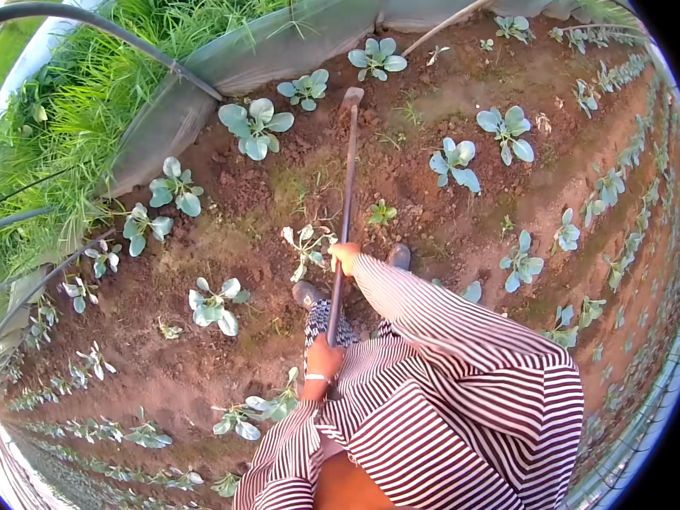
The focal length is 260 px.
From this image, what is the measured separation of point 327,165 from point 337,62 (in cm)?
55.2

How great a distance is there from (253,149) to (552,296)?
5.940ft

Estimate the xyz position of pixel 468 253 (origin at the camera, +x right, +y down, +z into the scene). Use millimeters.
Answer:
(644, -3, 1193)

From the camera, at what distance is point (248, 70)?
0.897 m

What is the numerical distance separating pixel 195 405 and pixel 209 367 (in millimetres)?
335

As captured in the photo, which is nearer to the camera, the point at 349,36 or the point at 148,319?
the point at 349,36

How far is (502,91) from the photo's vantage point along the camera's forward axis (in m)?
1.022

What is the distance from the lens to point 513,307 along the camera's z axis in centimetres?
126.0

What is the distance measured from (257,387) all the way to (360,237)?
3.207 feet

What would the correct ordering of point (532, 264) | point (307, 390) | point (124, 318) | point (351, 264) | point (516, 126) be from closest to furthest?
1. point (307, 390)
2. point (351, 264)
3. point (516, 126)
4. point (532, 264)
5. point (124, 318)

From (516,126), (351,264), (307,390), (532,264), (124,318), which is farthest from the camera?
(124,318)

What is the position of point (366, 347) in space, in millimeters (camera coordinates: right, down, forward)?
(61, 204, 550)

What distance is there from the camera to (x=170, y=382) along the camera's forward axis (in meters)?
1.218

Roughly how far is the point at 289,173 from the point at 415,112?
708mm

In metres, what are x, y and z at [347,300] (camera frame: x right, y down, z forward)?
(0.038, 0.222, 1.251)

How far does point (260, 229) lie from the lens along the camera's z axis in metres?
1.205

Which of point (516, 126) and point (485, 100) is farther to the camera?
point (485, 100)

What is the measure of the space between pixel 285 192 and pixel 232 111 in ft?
1.518

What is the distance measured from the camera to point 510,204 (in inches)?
47.22

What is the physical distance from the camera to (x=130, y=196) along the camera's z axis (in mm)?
1068

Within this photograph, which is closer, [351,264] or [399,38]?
[351,264]

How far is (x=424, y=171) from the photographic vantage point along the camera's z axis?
1120 millimetres

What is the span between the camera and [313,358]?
19.42 inches
